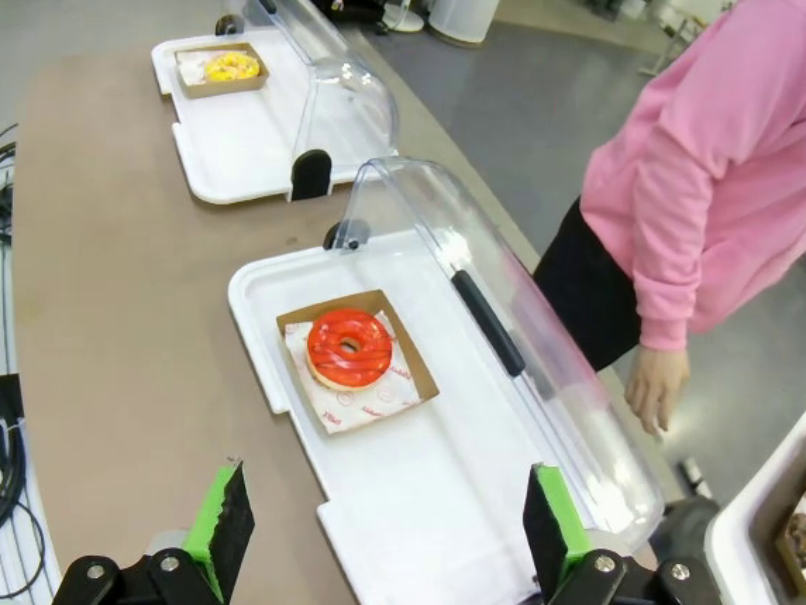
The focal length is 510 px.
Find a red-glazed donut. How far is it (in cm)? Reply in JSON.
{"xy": [350, 346], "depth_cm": 53.2}
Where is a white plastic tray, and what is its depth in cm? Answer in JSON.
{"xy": [424, 487], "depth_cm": 49.5}
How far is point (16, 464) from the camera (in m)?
0.520
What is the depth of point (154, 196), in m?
0.615
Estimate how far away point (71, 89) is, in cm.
69.6
